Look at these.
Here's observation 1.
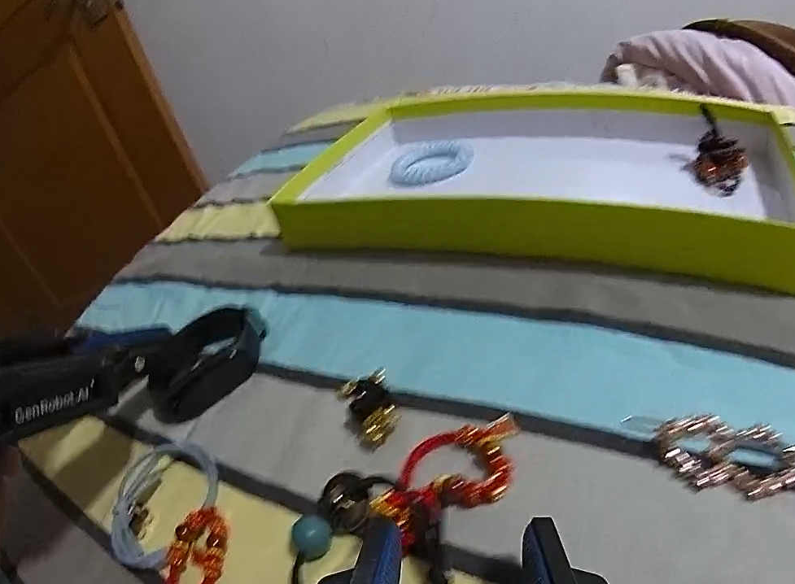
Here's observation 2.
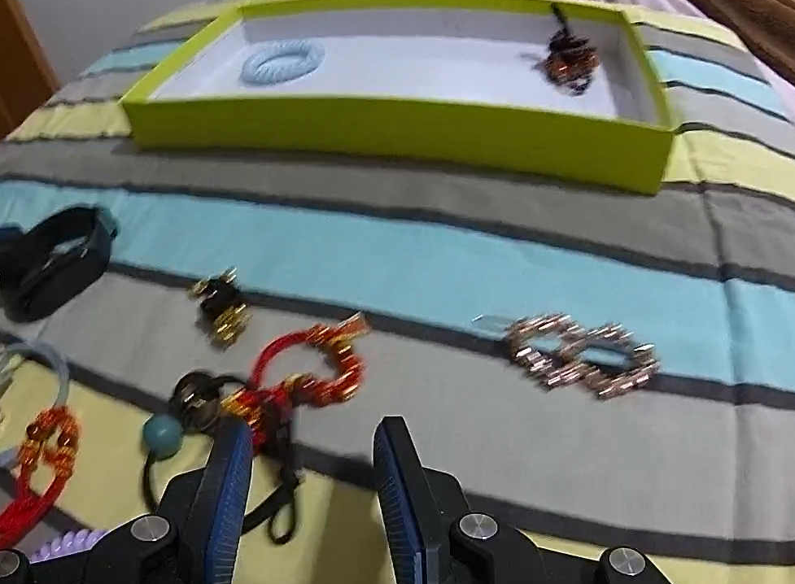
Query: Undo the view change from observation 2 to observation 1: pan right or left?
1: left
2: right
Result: 2: right
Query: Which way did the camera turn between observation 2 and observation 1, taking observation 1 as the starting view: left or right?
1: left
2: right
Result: 2: right
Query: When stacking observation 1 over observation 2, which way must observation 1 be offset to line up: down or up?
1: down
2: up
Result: 2: up
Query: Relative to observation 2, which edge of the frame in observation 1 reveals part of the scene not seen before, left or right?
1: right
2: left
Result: 2: left
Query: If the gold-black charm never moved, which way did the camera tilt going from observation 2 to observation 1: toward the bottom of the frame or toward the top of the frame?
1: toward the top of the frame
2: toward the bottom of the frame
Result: 1: toward the top of the frame
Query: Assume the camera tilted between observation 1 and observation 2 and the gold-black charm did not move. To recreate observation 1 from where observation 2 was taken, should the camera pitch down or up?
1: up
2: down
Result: 1: up
